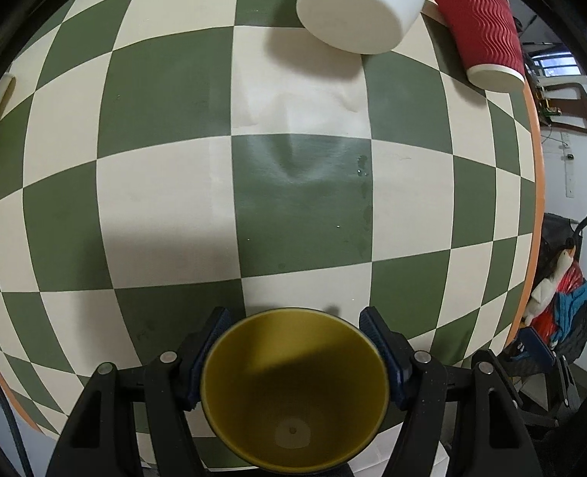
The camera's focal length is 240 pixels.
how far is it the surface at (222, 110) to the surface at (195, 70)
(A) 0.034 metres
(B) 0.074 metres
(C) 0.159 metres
A

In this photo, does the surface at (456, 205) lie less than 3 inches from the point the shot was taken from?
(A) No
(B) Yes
A

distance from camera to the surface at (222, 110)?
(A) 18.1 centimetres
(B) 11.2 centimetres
B

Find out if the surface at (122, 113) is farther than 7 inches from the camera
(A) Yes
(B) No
B

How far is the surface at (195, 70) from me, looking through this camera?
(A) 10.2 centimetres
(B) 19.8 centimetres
A

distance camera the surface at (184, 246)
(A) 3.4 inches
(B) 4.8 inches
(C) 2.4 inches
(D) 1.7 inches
B

